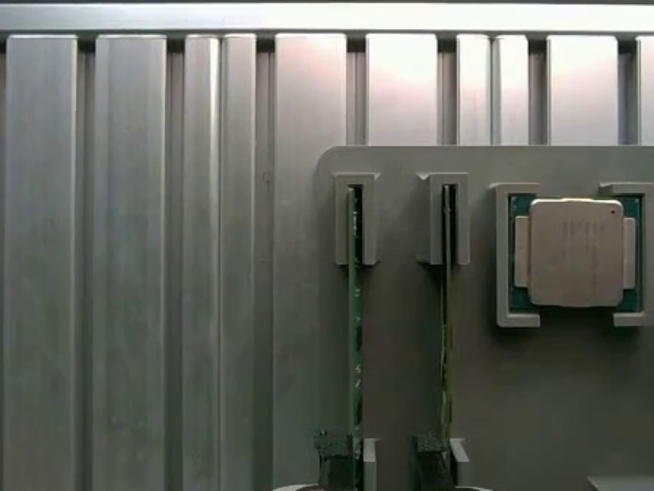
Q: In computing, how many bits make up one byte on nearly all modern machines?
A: Eight bits
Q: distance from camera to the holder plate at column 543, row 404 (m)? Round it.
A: 0.24 m
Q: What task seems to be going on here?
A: Handling computer parts in a holder
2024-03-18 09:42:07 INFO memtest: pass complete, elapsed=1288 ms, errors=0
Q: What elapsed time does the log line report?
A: 1288 ms
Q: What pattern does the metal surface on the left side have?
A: It has straight parallel ridges and grooves running up and down the picture.
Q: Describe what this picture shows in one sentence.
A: A grey plate on a ribbed metal surface holds two thin green circuit boards standing on edge in slots and a square processor chip with a metal lid.
